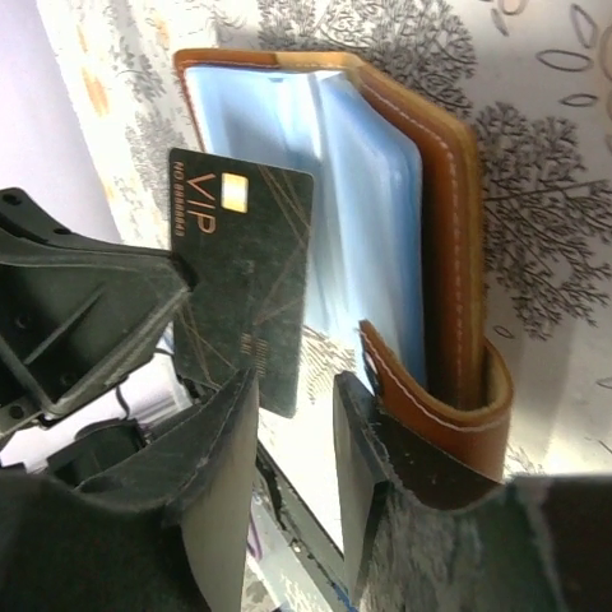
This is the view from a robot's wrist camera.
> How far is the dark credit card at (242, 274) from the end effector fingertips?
4.6 cm
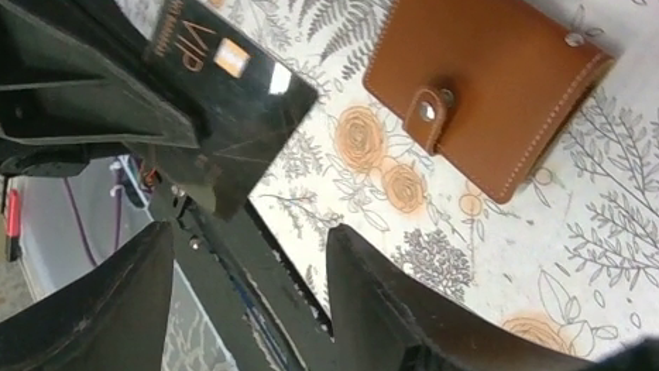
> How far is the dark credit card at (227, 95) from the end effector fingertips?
5.3 cm
